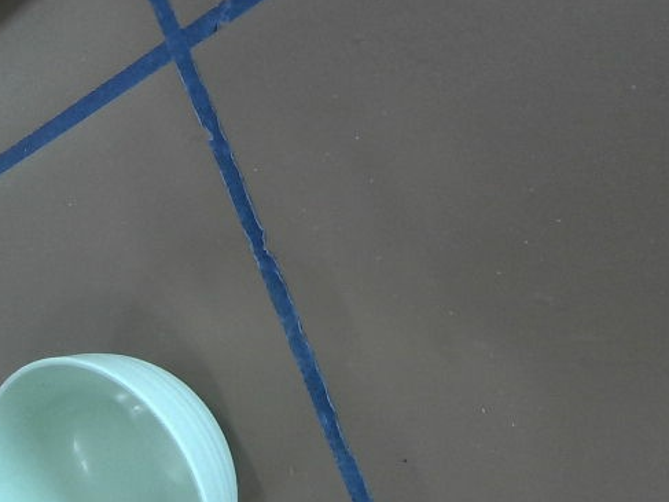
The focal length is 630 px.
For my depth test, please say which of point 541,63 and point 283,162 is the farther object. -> point 283,162
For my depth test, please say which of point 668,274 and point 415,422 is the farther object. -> point 415,422
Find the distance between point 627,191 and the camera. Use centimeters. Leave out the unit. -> 23.1
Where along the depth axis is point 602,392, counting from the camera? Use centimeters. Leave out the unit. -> 24.5
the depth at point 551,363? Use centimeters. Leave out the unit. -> 25.0
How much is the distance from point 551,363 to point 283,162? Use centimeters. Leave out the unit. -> 13.8
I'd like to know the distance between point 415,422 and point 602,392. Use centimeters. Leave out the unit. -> 7.6
